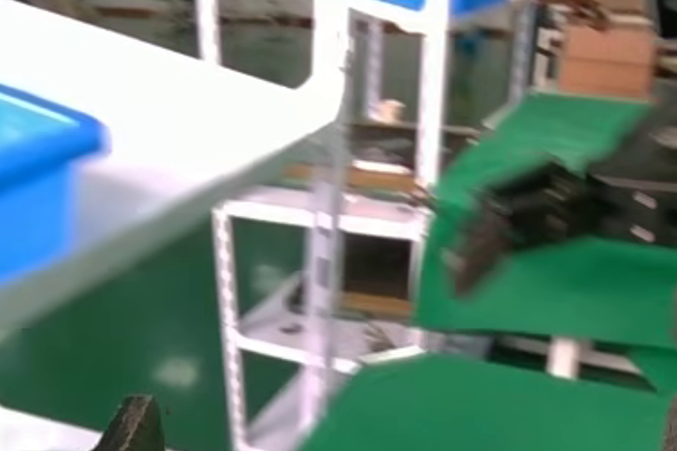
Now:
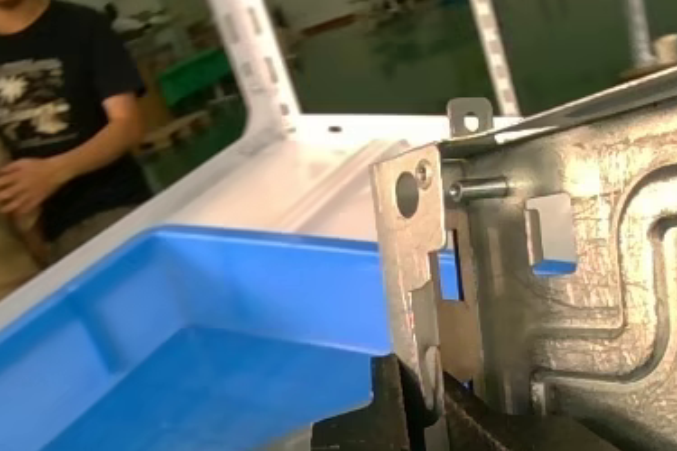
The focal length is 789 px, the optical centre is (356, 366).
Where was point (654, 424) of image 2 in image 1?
out of view
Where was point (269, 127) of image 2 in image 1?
out of view
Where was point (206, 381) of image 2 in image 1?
out of view
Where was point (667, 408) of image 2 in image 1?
out of view
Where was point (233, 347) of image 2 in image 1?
out of view
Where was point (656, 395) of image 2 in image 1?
out of view
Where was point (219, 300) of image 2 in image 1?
out of view
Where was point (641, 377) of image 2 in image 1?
out of view
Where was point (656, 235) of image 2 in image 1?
out of view
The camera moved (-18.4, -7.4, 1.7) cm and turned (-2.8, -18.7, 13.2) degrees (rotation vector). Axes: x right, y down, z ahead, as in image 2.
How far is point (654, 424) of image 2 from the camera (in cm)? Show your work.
Match in image 1: out of view, so can't triangulate
Depth ≈ 13.4 cm
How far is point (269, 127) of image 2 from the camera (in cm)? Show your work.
Match in image 1: out of view, so can't triangulate
Depth ≈ 78.6 cm
